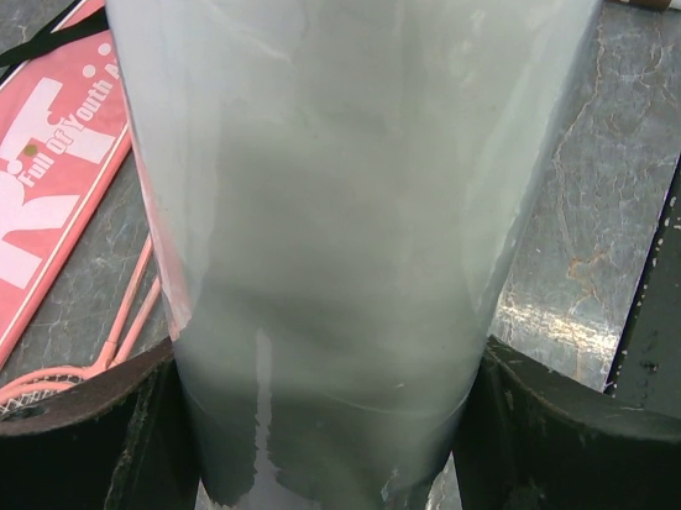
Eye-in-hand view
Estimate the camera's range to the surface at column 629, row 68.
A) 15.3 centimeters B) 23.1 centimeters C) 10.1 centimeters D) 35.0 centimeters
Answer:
D)
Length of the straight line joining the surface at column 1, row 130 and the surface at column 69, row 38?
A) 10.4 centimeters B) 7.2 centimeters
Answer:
A)
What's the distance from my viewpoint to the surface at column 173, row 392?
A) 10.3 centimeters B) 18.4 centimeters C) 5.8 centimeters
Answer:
A)
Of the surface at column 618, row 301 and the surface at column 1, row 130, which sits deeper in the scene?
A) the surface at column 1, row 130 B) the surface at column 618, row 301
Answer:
A)
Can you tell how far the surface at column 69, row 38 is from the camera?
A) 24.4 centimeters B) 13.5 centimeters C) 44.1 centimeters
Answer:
C)
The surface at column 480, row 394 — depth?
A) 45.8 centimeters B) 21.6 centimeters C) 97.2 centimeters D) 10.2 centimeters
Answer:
D)
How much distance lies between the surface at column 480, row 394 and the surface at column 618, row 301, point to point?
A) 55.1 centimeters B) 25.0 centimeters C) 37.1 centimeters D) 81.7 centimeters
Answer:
B)
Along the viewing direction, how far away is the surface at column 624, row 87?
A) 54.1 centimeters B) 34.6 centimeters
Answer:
B)
